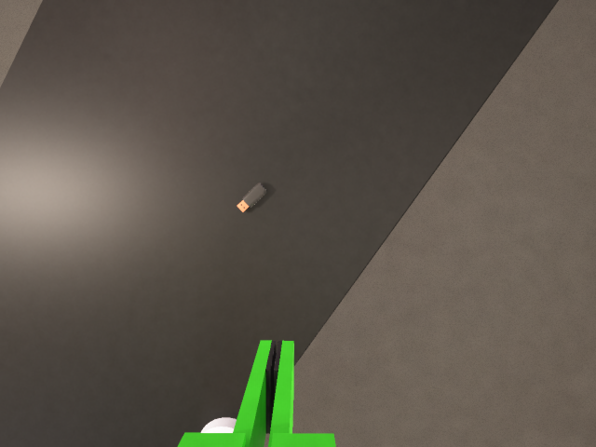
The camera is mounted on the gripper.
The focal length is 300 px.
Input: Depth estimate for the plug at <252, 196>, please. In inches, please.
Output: 15.2 in
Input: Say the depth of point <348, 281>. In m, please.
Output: 0.397 m
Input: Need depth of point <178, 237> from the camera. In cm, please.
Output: 40.9 cm
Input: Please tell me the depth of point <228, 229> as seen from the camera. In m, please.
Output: 0.402 m
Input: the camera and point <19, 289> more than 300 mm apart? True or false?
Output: true
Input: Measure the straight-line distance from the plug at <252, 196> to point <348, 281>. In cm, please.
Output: 17.0 cm
